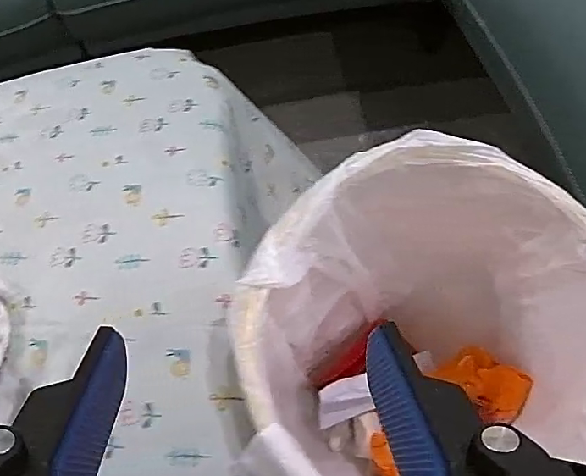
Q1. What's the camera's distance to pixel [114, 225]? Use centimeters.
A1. Approximately 36.2 cm.

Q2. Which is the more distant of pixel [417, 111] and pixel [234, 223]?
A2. Pixel [417, 111] is farther.

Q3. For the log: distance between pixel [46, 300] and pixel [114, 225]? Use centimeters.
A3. It's about 7.3 cm.

